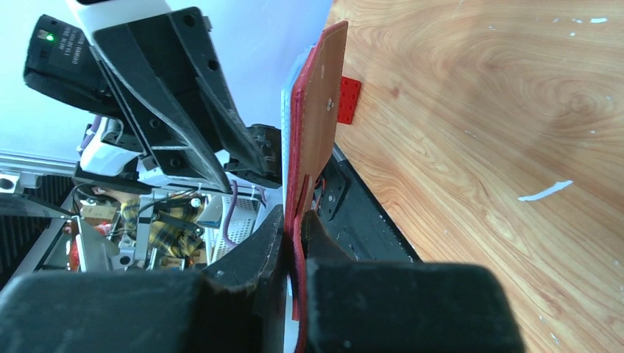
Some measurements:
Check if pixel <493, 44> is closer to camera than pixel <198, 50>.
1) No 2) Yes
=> 1
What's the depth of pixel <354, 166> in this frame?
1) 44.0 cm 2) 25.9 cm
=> 1
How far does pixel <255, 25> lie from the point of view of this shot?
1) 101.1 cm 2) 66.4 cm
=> 2
